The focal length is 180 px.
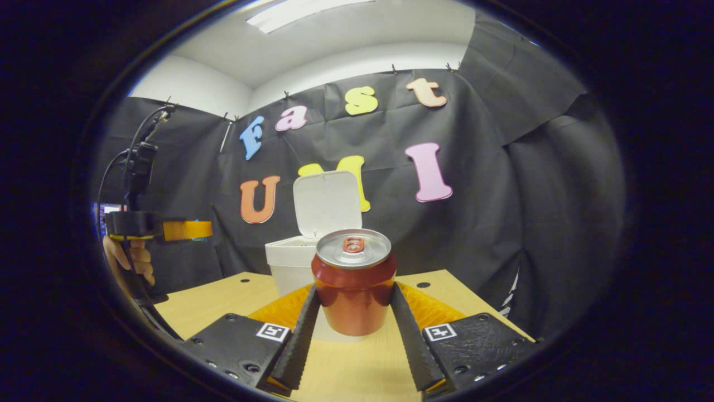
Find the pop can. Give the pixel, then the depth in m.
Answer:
(353,282), 0.099 m

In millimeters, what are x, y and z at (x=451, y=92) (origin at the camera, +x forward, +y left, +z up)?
(698, -524, 730)

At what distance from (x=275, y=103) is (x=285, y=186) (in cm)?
83.4

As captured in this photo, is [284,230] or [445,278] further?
[284,230]

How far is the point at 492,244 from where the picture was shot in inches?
25.39

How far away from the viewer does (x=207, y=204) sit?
0.906m

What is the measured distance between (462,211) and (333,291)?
0.777m

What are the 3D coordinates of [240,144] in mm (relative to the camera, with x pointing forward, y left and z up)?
(1044, 884, 526)

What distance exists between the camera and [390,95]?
845mm

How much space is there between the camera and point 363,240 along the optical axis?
122mm

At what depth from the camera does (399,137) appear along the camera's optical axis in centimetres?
81.7

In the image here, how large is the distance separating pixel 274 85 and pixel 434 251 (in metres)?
2.483

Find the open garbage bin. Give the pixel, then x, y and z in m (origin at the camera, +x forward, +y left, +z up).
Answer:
(290,259), at (0.305, 0.128, -0.114)

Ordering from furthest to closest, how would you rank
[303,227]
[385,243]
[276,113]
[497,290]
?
[276,113] > [497,290] > [303,227] > [385,243]

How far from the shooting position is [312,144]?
3.104 feet

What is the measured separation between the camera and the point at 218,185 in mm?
979

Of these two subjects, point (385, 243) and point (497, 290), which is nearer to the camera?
point (385, 243)

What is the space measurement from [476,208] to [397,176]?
41.0cm

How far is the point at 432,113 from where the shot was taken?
2.484 feet
